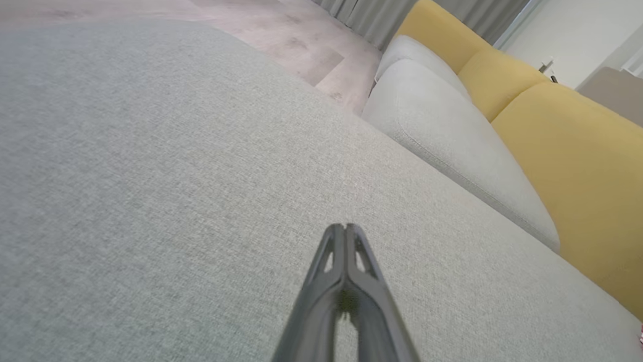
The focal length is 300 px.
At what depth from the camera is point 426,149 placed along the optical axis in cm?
63.8

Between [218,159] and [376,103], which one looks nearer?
[218,159]

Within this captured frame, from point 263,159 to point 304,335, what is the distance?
19.1cm

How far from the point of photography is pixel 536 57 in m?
2.145

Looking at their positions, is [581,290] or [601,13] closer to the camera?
[581,290]

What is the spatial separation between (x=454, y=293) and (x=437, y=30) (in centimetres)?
286.0

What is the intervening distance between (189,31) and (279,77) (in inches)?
4.40

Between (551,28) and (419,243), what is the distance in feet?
9.206

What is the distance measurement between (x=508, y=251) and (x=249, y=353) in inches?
12.78

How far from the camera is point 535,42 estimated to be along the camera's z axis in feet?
7.545

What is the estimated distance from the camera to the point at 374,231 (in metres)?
0.238

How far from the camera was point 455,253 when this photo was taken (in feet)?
0.896

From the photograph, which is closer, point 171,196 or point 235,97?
point 171,196

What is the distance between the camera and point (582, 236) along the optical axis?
714 mm

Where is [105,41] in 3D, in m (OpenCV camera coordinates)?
(-0.184, -0.119, 0.273)

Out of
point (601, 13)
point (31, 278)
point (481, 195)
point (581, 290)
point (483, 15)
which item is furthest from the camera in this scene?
point (483, 15)

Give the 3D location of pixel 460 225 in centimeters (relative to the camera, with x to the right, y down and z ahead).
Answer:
(15.3, 4.8, 32.0)

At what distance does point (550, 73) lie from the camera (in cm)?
187.1

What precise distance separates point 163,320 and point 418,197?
0.262 m

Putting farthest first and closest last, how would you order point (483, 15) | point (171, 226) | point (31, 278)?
point (483, 15), point (171, 226), point (31, 278)

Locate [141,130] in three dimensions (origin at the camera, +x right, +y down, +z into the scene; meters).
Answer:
(-0.117, -0.033, 0.206)

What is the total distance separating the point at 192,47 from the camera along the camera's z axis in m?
0.336

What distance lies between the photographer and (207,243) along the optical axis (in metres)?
0.167
